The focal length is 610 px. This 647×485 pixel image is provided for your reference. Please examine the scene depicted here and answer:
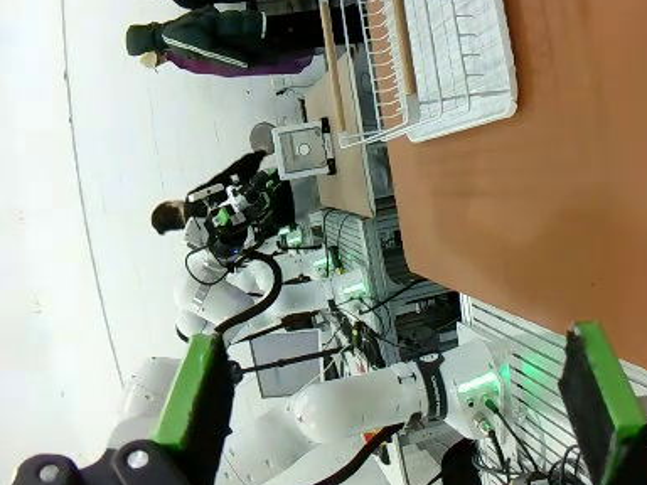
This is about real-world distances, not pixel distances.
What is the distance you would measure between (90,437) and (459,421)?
9.610 feet

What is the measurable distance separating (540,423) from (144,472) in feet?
3.33

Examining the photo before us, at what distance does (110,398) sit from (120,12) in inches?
89.40

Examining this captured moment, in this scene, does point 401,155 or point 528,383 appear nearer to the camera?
point 528,383

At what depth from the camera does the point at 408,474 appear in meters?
1.97

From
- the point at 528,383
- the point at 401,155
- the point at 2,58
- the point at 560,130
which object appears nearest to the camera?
the point at 560,130

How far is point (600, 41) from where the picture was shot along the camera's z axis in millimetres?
525

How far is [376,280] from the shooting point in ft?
7.32

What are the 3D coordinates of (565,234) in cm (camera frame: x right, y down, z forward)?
(28.0, -0.6, 67.1)

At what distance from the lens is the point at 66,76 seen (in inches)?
130.55

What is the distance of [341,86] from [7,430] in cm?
288.8

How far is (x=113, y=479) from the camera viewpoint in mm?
109

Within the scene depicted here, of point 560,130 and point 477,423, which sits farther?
point 477,423

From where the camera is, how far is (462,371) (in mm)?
1125

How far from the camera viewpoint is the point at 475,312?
118.5cm

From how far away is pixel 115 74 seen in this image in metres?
3.36

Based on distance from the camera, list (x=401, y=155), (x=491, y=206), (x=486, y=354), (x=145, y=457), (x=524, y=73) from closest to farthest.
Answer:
(x=145, y=457) → (x=524, y=73) → (x=491, y=206) → (x=486, y=354) → (x=401, y=155)

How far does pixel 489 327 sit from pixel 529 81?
585 millimetres

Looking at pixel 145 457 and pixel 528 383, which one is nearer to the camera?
pixel 145 457

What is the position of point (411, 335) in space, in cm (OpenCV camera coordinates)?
(38.5, 41.8, 266.8)

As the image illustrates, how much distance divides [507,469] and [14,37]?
11.556 feet

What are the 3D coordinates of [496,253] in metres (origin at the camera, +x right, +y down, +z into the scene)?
(0.256, 0.018, 0.885)

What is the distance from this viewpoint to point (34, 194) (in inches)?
130.65
